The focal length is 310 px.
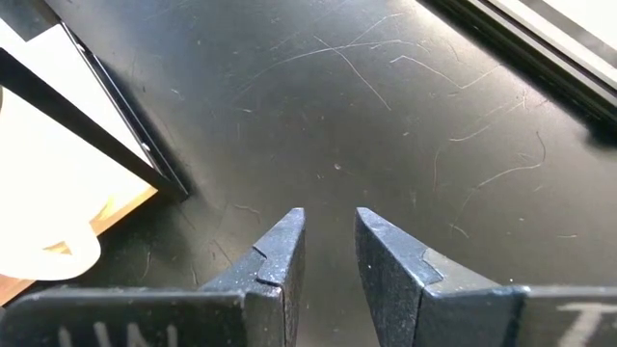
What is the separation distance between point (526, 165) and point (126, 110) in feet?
1.15

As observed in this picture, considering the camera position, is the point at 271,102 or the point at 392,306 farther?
the point at 271,102

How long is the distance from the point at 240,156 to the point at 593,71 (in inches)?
11.97

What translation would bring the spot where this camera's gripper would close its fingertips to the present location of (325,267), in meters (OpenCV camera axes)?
(0.004, 0.054, 0.135)

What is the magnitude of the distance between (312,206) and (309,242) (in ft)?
0.10

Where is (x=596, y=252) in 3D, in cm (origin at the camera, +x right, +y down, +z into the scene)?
(21.4, 5.7, 22.9)

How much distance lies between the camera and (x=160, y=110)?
30.8 centimetres

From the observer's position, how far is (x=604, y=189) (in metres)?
0.24

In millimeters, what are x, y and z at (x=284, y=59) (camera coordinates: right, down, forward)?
(-22, -115, 314)

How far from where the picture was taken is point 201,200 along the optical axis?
272mm

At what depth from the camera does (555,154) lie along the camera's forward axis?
255 mm

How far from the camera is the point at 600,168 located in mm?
248

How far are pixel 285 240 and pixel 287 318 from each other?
20 millimetres

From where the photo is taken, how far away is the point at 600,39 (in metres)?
0.27

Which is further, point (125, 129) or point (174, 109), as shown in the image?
point (174, 109)

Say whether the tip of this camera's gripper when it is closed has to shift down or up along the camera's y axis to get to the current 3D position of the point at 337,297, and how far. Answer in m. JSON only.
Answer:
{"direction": "down", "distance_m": 0.074}

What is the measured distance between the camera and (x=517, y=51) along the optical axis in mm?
280

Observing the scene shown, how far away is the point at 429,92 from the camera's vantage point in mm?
285

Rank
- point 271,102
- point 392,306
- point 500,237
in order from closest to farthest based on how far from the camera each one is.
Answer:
1. point 392,306
2. point 500,237
3. point 271,102

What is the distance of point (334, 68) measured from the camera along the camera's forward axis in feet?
1.00

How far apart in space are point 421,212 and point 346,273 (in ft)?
0.25

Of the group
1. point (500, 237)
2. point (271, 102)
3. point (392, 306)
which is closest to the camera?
point (392, 306)

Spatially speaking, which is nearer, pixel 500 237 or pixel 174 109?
pixel 500 237

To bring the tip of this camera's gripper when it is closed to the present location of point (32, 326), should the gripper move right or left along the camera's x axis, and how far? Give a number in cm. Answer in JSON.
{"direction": "left", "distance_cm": 4.1}

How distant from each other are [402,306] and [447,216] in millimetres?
199

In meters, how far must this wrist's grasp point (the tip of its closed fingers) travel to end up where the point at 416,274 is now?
0.05

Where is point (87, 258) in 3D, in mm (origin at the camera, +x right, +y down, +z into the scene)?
(-138, 53, 196)
